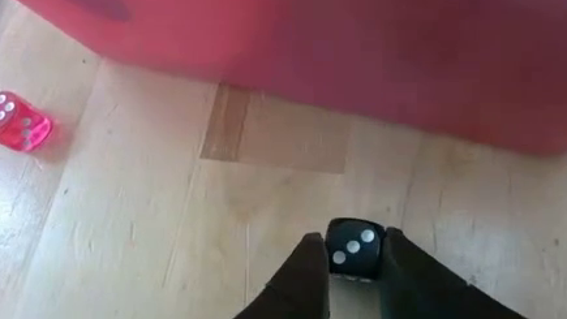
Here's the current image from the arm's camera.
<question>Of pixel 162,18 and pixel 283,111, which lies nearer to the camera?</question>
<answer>It looks like pixel 162,18 is nearer.</answer>
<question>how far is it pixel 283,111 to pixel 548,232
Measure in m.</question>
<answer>~0.079 metres</answer>
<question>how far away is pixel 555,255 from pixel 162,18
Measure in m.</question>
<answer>approx 0.112 metres</answer>
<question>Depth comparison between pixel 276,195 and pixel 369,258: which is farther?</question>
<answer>Pixel 276,195, by depth.</answer>
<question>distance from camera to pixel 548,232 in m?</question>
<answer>Pixel 548,232 sits about 0.102 metres away.</answer>
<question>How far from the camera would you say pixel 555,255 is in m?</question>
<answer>Its depth is about 0.100 metres.</answer>
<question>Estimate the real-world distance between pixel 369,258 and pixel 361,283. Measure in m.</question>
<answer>It's about 0.013 metres.</answer>
